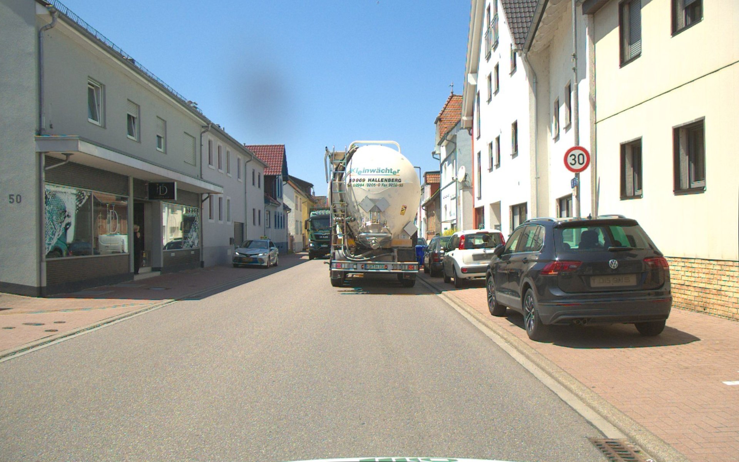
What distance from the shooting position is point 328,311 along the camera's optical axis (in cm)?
1208

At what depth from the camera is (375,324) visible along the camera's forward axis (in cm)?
1040

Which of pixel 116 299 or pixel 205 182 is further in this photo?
pixel 205 182

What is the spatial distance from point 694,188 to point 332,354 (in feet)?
23.4

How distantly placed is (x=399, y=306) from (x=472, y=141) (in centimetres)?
2102

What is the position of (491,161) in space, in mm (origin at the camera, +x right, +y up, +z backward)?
(5247, 2837, -28126)

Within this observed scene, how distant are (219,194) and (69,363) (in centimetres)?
2298

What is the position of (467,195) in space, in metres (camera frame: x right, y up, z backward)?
(5.50, 1.85, -37.33)

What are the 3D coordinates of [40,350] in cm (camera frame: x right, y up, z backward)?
(-470, -164, -872)

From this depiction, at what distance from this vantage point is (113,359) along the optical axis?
7.84 m

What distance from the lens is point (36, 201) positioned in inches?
588

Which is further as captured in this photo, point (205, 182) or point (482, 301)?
point (205, 182)

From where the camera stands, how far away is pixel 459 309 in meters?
12.6

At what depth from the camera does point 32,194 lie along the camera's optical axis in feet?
48.9

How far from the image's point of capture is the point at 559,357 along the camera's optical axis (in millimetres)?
7399

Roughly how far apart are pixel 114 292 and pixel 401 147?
28.5 feet

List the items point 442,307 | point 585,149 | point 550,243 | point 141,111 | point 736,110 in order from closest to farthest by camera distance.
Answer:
point 550,243 < point 736,110 < point 442,307 < point 585,149 < point 141,111

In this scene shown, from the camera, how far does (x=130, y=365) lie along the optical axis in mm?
7347

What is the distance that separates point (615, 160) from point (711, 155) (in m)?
3.44

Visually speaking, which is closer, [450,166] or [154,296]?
[154,296]

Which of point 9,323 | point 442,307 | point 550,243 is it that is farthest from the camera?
point 442,307

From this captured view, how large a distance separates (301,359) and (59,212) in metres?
11.4

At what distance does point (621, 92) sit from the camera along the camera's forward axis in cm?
1319
